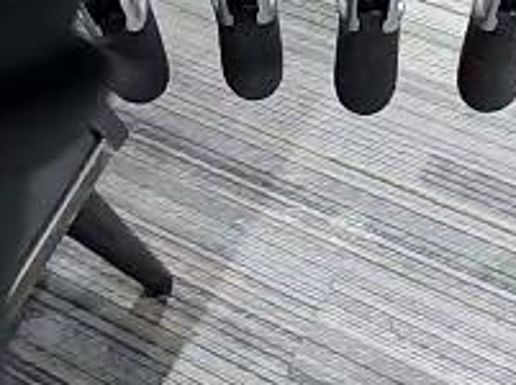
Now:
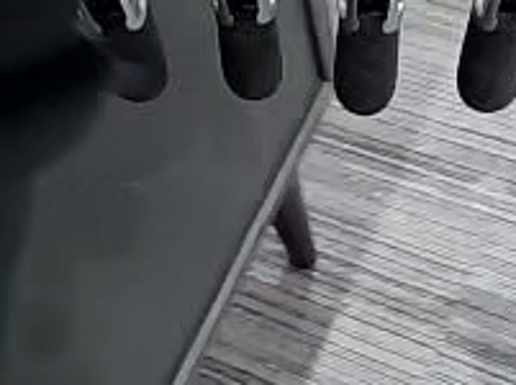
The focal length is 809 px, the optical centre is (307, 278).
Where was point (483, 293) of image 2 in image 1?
[331, 331]
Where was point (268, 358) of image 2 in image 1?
[113, 383]
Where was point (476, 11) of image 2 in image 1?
on the gripper
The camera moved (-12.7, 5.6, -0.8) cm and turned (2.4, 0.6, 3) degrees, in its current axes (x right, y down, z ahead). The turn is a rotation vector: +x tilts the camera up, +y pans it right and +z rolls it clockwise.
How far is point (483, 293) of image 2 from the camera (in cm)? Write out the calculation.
Match in image 1: (331, 331)
Lens distortion: small
Without the rotation = (331, 331) rotated by (-2.4, -0.6, -3) degrees = (326, 364)
Disparity in x = 326 − 483 = -157 px
Pixels from centre = 326 − 307 = 19 px
Depth = (focal length × move right − pixels from centre × move ahead) / disparity = (809 × (-12.7) − 19 × (-0.8)) / (-157) = (-10274.3 − (-15.2)) / (-157) = -10259.1 / (-157) = 65.3 cm
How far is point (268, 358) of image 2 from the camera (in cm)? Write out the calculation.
Match in image 1: (113, 383)
Lens distortion: small
Without the rotation = (113, 383) rotated by (-2.4, -0.6, -3) degrees = (109, 428)
Disparity in x = 109 − 268 = -159 px
Pixels from centre = 109 − 307 = -198 px
Depth = (focal length × move right − pixels from centre × move ahead) / disparity = (809 × (-12.7) − (-198) × (-0.8)) / (-159) = (-10274.3 − 158.4) / (-159) = -10432.7 / (-159) = 65.6 cm
